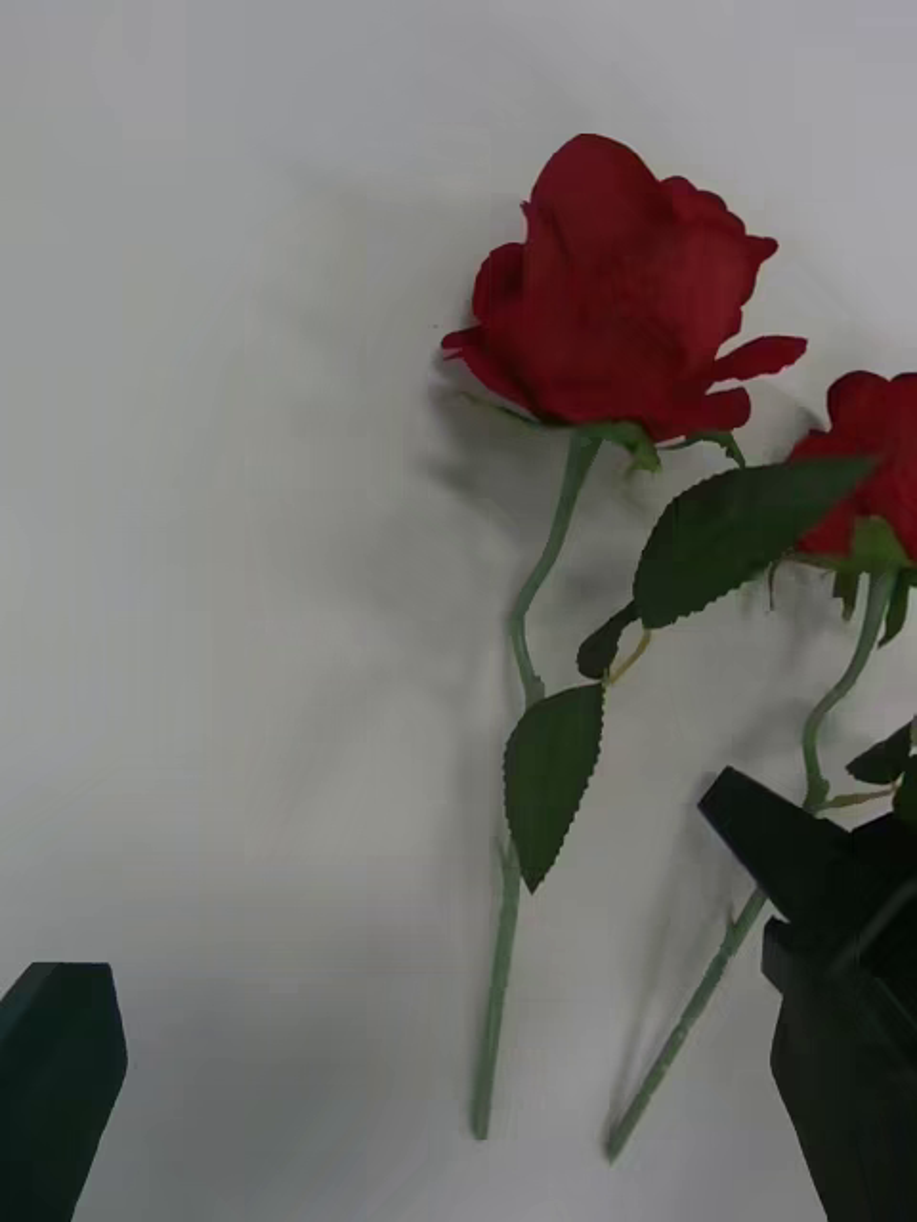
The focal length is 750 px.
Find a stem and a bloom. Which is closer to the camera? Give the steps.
Stem: at (581, 451), depth ≈ 21.8 cm
Bloom: at (612, 287), depth ≈ 17.6 cm
Compare the depths: 17.6 < 21.8
Answer: bloom
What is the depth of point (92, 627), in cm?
19.5
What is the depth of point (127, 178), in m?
0.184
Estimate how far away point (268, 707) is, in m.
0.217
